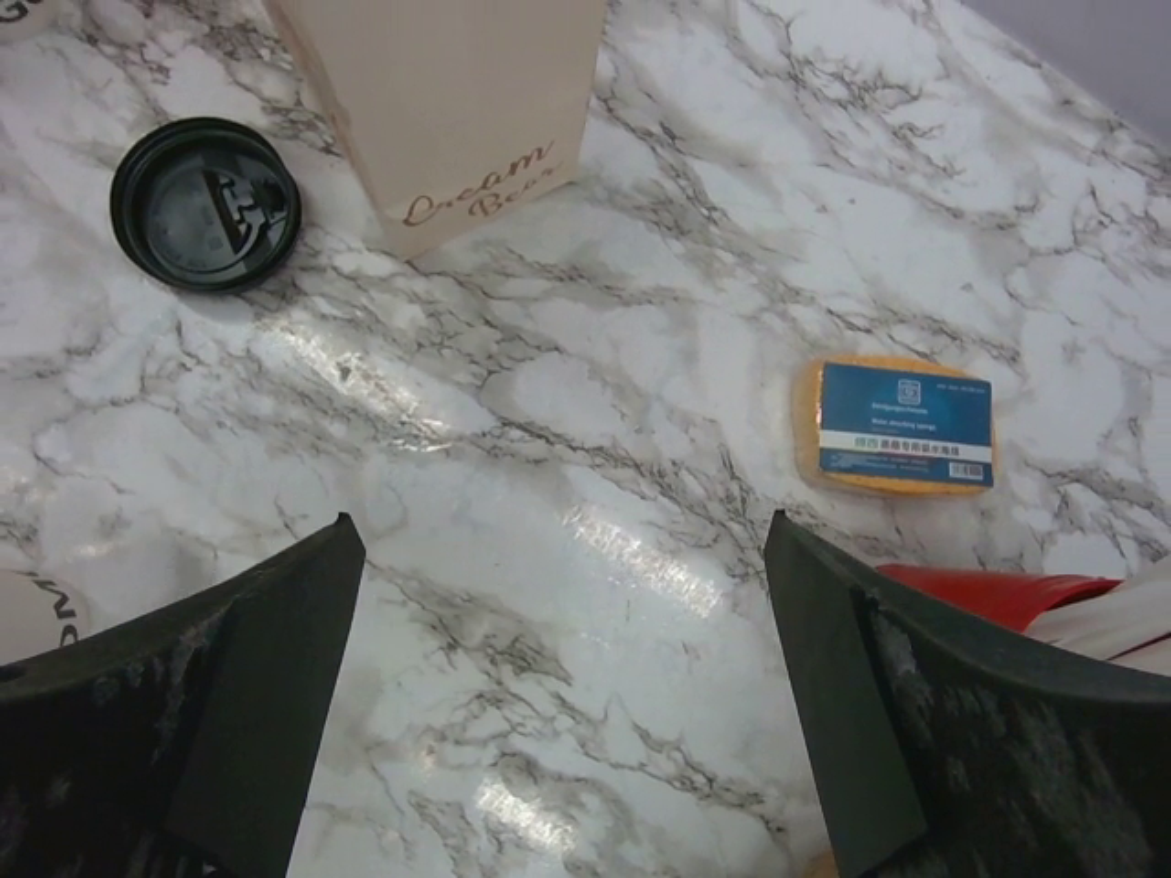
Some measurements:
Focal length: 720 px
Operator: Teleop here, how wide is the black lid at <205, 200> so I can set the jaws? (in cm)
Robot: 9.4 centimetres
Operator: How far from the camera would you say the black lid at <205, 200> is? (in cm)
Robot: 38.1 centimetres
